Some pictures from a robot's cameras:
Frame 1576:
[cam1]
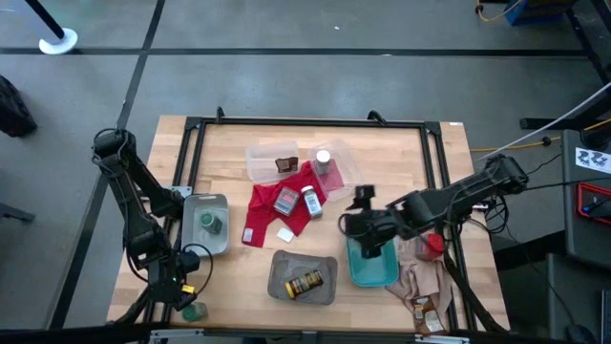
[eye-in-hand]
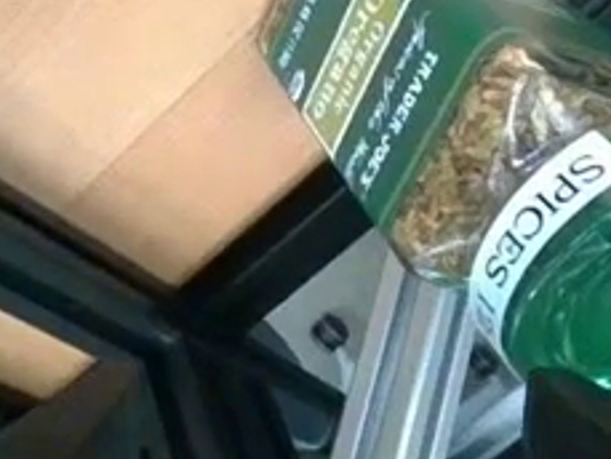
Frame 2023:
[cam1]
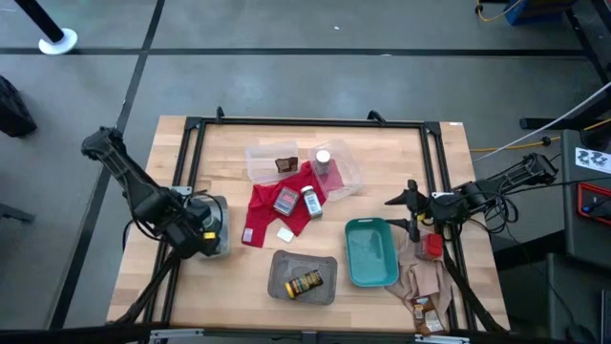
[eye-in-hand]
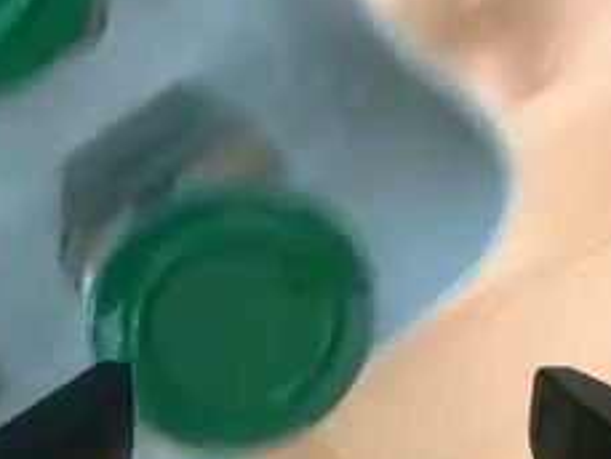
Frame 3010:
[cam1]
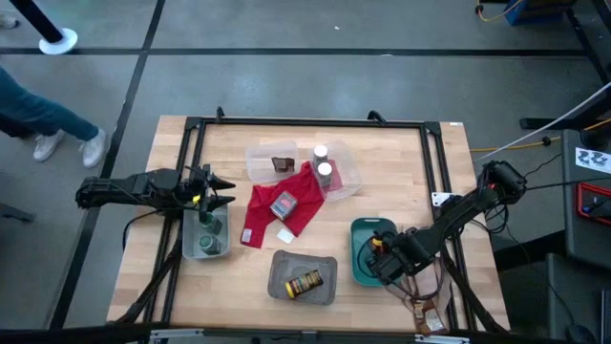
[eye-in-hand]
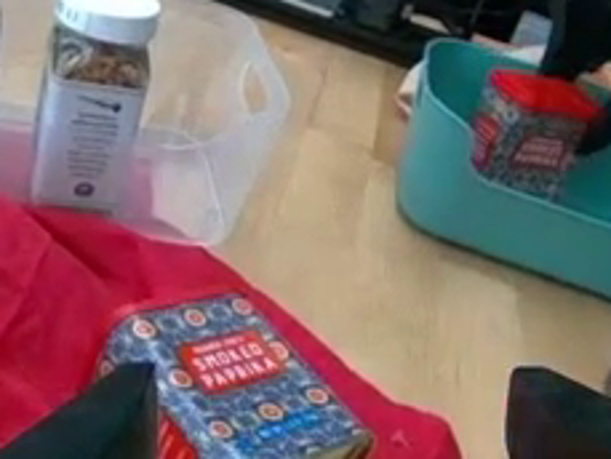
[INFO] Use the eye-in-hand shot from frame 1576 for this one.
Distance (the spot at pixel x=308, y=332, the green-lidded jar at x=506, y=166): 14.7 centimetres
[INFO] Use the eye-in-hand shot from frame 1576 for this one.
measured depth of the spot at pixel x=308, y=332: 26.8 centimetres
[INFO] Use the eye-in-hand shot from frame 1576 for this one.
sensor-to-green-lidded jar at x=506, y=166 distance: 13.0 centimetres
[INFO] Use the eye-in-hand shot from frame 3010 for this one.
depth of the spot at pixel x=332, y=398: 29.9 centimetres
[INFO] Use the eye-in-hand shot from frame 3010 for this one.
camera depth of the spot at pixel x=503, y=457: 37.8 centimetres
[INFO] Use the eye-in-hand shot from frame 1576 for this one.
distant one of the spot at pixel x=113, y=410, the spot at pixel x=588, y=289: the spot at pixel x=588, y=289
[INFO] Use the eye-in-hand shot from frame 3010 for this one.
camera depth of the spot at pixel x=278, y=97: 41.1 centimetres
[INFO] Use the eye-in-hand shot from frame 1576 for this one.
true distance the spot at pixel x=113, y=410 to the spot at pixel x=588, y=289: 6.9 centimetres
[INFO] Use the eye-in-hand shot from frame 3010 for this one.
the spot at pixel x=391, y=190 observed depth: 55.6 centimetres
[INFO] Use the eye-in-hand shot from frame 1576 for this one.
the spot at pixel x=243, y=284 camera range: 25.2 centimetres
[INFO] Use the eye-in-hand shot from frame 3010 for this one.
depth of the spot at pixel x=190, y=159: 40.3 centimetres
